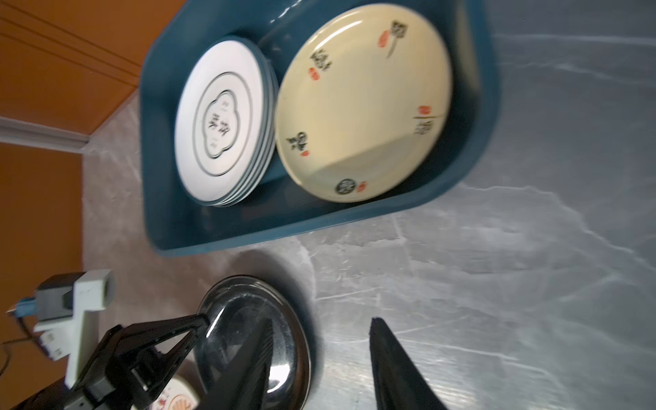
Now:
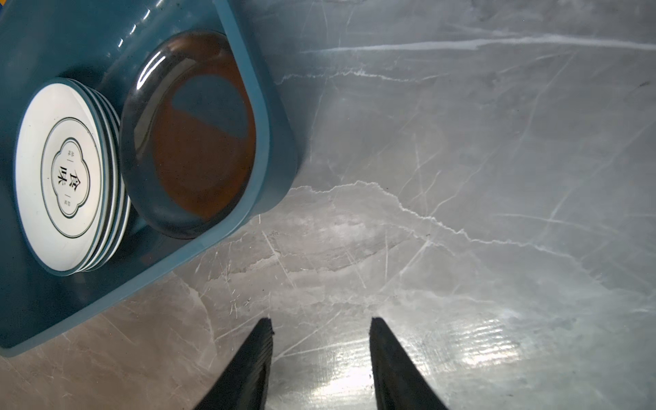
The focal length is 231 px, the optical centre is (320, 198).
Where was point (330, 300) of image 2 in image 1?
[456, 301]
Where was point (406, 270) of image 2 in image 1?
[571, 298]
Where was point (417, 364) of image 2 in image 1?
[558, 403]
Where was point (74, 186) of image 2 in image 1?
[223, 132]
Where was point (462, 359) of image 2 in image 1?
out of view
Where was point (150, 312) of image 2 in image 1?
[258, 256]
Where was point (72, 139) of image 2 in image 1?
[228, 92]
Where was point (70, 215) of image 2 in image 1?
[214, 156]
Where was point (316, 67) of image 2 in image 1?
[503, 54]
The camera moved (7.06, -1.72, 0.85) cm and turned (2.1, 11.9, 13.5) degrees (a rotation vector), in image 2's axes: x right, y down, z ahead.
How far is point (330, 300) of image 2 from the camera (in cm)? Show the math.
Same point in image 1: (456, 301)
Lens distortion: small
Without the rotation = (456, 301) rotated by (-2.1, -11.9, -13.5) degrees = (418, 274)
Disparity in x = 418 - 330 = 88 px
Pixels from centre = 418 - 320 = 98 px
Depth = (focal length * move right - pixels from centre * move ahead) / disparity = (231 * 7.06 - 98 * 0.85) / 88 = (1630.86 - 83.3) / 88 = 1547.56 / 88 = 17.6 cm
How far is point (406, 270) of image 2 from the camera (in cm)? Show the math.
Same point in image 1: (571, 298)
Lens distortion: small
Without the rotation = (571, 298) rotated by (-2.1, -11.9, -13.5) degrees = (500, 243)
Disparity in x = 500 - 406 = 94 px
Pixels from centre = 500 - 320 = 180 px
Depth = (focal length * move right - pixels from centre * move ahead) / disparity = (231 * 7.06 - 180 * 0.85) / 94 = (1630.86 - 153) / 94 = 1477.86 / 94 = 15.7 cm
